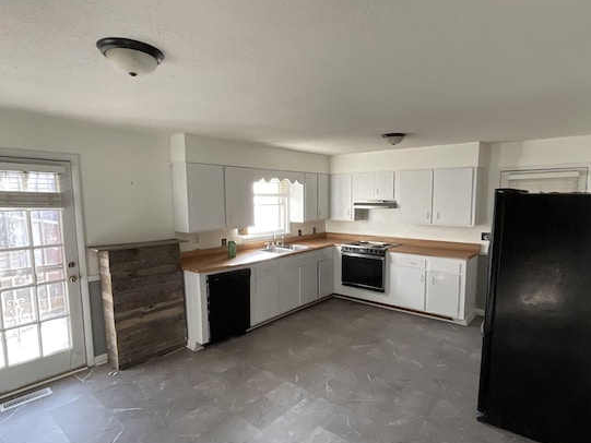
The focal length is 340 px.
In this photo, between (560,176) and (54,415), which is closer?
(54,415)

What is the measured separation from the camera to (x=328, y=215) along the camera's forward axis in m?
5.77

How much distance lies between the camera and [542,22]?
1.32 meters

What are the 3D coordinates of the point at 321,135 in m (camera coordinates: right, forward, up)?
(0.30, 3.85, 0.96)

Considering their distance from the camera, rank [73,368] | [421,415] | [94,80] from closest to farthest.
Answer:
[94,80], [421,415], [73,368]

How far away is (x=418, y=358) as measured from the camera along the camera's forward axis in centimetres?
338

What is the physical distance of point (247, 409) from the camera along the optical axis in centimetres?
266

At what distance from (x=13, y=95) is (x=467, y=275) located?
463cm

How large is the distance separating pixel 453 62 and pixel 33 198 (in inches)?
132

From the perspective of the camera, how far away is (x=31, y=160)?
10.0 ft

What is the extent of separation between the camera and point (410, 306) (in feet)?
15.0

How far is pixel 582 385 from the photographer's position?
204 centimetres

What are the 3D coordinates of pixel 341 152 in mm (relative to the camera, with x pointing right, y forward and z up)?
(717, 5259, 1062)

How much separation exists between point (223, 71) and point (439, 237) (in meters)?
3.99

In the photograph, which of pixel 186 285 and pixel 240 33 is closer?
pixel 240 33

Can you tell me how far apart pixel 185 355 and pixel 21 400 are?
1311mm

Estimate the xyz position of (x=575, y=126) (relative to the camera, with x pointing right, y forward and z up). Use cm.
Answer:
(275, 323, 94)

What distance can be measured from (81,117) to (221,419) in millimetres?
2767

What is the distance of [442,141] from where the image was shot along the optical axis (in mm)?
4166

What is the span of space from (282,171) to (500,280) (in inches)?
130

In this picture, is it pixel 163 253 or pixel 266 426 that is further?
pixel 163 253

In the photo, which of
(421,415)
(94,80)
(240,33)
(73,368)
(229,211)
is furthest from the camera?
(229,211)

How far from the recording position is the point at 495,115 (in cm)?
284
